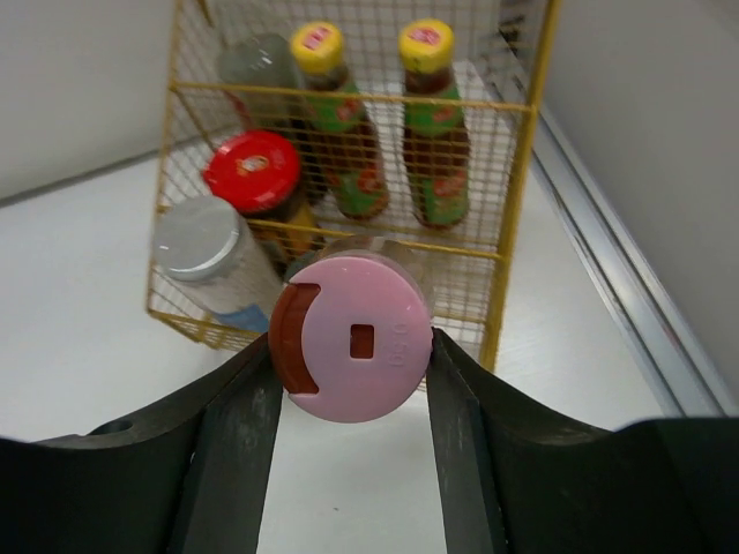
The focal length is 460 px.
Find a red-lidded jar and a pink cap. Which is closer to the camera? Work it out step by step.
Red-lidded jar: at (252, 172), depth ~ 31.0 cm
Pink cap: at (350, 326), depth ~ 12.2 cm
Depths: 12.2 < 31.0
Closer: pink cap
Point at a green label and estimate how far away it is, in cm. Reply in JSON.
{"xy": [432, 120], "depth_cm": 29.9}
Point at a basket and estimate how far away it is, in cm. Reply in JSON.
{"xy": [501, 35], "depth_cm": 59.1}
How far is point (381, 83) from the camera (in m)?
0.574
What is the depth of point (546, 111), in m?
0.533
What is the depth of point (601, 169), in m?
0.475
